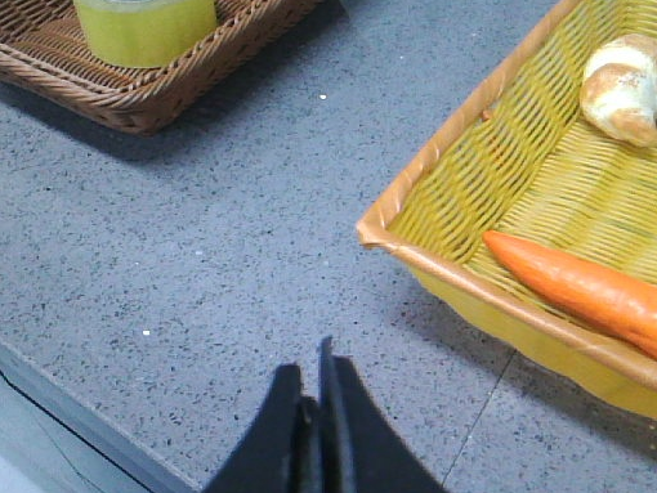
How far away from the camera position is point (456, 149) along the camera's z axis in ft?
1.194

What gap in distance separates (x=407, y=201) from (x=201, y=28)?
0.885 ft

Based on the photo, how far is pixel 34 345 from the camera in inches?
13.85

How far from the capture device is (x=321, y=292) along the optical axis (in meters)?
0.377

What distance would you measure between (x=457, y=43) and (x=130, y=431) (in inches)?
16.23

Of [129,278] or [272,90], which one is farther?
[272,90]

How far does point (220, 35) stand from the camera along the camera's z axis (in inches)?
17.24

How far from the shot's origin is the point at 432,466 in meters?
0.309

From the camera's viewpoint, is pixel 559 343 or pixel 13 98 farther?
pixel 13 98

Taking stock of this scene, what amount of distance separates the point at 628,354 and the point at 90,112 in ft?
1.177

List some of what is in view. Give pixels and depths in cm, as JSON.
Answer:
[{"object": "carrot", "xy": [606, 296], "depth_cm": 32.1}, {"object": "croissant", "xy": [642, 74], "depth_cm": 42.6}, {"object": "yellow basket", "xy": [437, 188], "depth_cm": 34.7}]

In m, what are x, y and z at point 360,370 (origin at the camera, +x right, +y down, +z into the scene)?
(0.017, 0.066, 0.343)

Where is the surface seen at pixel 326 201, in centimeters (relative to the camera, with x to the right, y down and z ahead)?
(-0.1, -3.0, 42.6)

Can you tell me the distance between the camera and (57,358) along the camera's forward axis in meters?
0.347

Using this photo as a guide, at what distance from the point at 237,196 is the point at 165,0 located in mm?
166

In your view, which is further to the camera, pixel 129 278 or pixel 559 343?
pixel 129 278

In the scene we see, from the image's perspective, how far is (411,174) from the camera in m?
0.331

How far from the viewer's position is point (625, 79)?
42.4 centimetres
